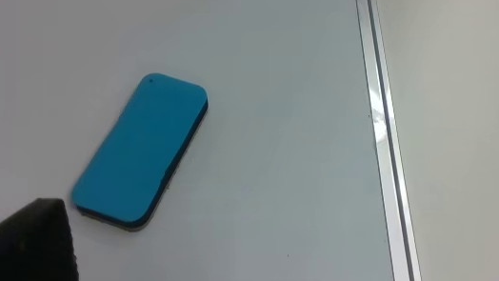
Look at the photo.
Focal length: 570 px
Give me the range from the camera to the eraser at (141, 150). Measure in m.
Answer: 0.377 m
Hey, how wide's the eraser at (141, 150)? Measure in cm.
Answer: 5.1 cm
